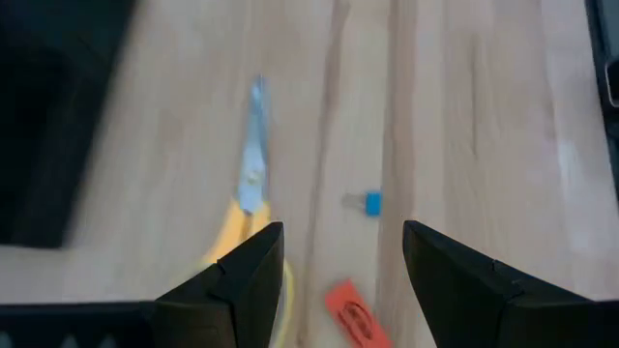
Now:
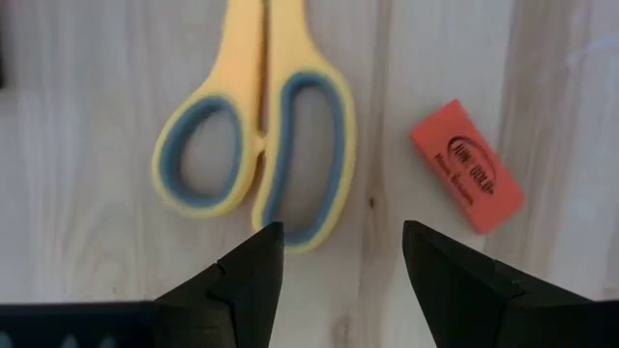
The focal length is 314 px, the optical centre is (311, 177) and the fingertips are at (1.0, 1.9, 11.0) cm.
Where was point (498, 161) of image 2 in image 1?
[374, 318]
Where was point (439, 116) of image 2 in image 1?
[340, 288]
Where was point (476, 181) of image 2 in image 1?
[361, 330]
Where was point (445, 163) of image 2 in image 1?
[343, 318]
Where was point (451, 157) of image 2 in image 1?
[346, 313]
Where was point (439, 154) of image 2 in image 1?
[339, 312]
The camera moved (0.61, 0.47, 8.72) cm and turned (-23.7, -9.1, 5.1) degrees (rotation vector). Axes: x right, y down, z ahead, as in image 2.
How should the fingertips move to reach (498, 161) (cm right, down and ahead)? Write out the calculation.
Same point in image 1: (374, 318)
Lens distortion: small
Without the rotation = (374, 318) rotated by (23.7, 9.1, -5.1) degrees = (427, 175)
Disparity in x = 427 - 498 = -71 px
Pixels from centre = 427 - 311 = 116 px
Depth = (focal length × move right - pixels from centre × move ahead) / disparity = (314 × 0.61 - 116 × 8.72) / (-71) = (191.54 - 1011.52) / (-71) = -819.98 / (-71) = 11.5 cm
Right of the camera = (x - centre x) × depth / focal length = (498 - 311) × 11.5 / 314 = 6.8 cm
Down from the camera = (y - centre y) × depth / focal length = (161 - 177) × 11.5 / 314 = -0.6 cm
From the fingertips = (right, down, depth) - fingertips = (6.8, -0.6, 11.5) - (1.0, 1.9, 11.0) = (5.8, -2.5, 0.5) cm
Would closing now pinch that exact spot? no
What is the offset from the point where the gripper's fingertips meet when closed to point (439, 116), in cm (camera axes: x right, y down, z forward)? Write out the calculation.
Same point in image 1: (340, 288)
Lens distortion: small
Without the rotation = (340, 288) rotated by (23.7, 9.1, -5.1) degrees = (393, 150)
Disparity in x = 393 - 439 = -46 px
Pixels from centre = 393 - 311 = 82 px
Depth = (focal length × move right - pixels from centre × move ahead) / disparity = (314 × 0.61 - 82 × 8.72) / (-46) = (191.54 - 715.04) / (-46) = -523.5 / (-46) = 11.4 cm
Right of the camera = (x - centre x) × depth / focal length = (439 - 311) × 11.4 / 314 = 4.6 cm
Down from the camera = (y - centre y) × depth / focal length = (116 - 177) × 11.4 / 314 = -2.2 cm
From the fingertips = (right, down, depth) - fingertips = (4.6, -2.2, 11.4) - (1.0, 1.9, 11.0) = (3.6, -4.1, 0.4) cm
Would closing now pinch that exact spot? no
